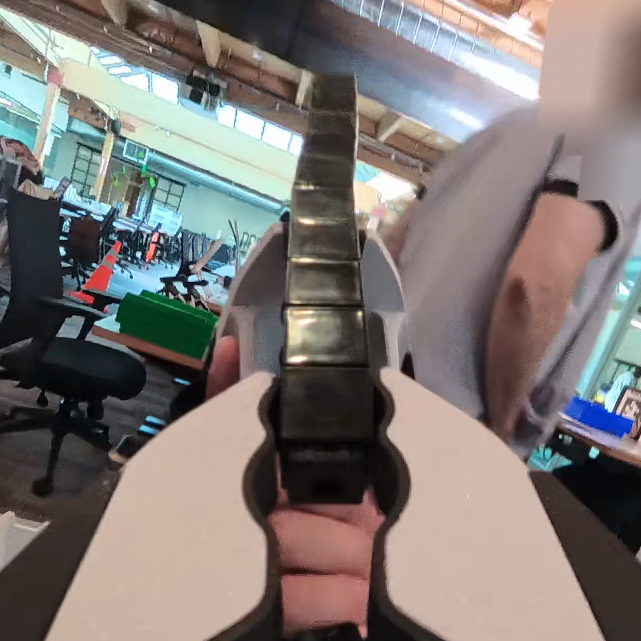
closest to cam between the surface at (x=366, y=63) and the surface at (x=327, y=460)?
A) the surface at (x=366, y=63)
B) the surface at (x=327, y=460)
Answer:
B)
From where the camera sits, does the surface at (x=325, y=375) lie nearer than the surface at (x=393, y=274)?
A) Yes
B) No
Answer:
A)
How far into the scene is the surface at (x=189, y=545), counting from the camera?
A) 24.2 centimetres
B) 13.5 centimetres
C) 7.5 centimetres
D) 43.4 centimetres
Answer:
C)
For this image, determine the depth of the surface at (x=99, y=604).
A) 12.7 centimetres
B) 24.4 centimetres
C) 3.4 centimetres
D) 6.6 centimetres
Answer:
D)
